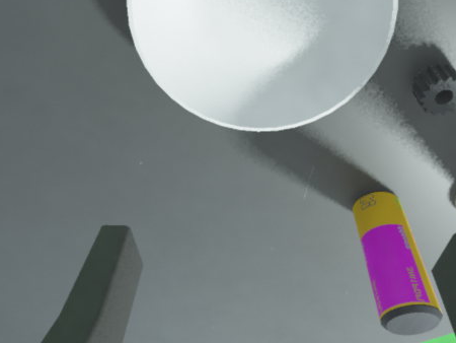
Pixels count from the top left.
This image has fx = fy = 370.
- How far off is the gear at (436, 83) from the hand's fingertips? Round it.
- 24 cm
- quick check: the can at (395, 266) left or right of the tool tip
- right
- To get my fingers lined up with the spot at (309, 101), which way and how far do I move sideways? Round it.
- 3 cm right
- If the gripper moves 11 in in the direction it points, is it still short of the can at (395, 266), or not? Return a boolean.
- false
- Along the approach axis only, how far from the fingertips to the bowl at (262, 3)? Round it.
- 21 cm
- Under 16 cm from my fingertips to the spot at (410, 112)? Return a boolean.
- false
